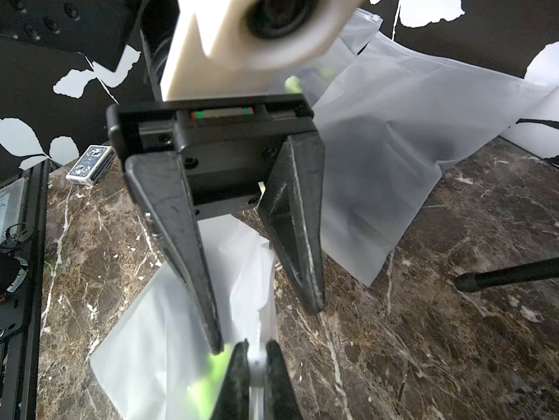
[request] How far does point column 441, row 32 lie from the point of view of this shot? Reply in plain English.
[reply] About 40 centimeters from the camera.
[request] How far does point column 439, row 85 lie from the point of view of this shot? Reply in plain English.
[reply] About 36 centimeters from the camera.
[request] How far does point column 291, row 146 lie from the point of view of this shot? Reply in plain English.
[reply] About 12 centimeters from the camera.
[request] How far does point column 163, row 112 lie from the point of view of this shot? Reply in plain English.
[reply] About 10 centimeters from the camera.
[request] How far does point column 289, row 409 lie from the point of view of this shot? Reply in plain English.
[reply] About 6 centimeters from the camera.
